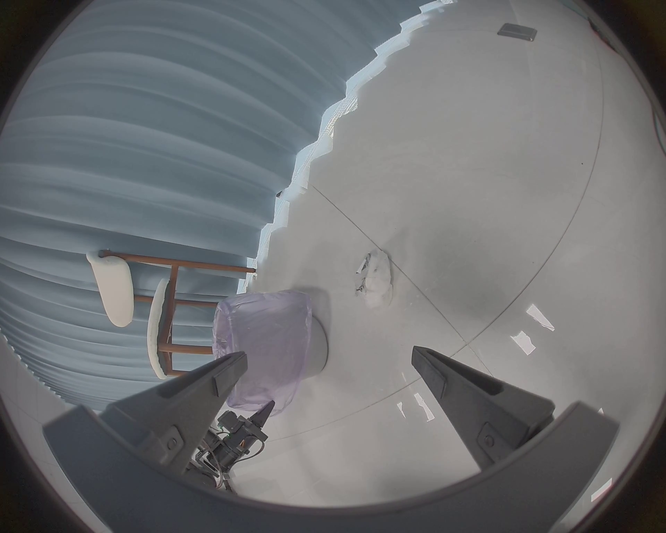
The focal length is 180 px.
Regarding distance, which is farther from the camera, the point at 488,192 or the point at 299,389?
the point at 299,389

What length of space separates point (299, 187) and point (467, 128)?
22.11 inches

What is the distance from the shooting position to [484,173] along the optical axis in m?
0.218

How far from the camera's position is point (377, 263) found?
29.6 centimetres

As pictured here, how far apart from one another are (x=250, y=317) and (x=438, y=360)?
32.1 cm

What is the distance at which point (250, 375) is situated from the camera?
0.275 meters

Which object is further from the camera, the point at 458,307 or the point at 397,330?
the point at 397,330

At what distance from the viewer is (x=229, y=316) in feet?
1.001

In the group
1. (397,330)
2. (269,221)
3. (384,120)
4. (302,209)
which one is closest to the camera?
(397,330)

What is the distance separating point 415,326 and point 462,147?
13.17 inches

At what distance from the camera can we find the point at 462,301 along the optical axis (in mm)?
239

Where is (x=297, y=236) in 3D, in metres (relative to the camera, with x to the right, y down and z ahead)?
(-0.120, -0.104, 0.608)

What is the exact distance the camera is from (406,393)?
0.276m

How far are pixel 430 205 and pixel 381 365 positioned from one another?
12.60 inches

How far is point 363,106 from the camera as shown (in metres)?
0.439

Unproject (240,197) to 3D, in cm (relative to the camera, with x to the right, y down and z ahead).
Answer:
(-35.9, -26.9, 63.1)

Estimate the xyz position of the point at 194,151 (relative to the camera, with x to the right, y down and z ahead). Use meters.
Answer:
(-0.454, -0.375, 0.434)

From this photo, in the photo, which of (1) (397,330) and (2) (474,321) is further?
(1) (397,330)

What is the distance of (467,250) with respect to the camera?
0.242 metres

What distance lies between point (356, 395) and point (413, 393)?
13.9 centimetres

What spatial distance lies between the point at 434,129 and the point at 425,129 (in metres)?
0.022

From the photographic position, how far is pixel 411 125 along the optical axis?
1.053ft

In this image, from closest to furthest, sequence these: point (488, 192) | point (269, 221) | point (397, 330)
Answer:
1. point (488, 192)
2. point (397, 330)
3. point (269, 221)
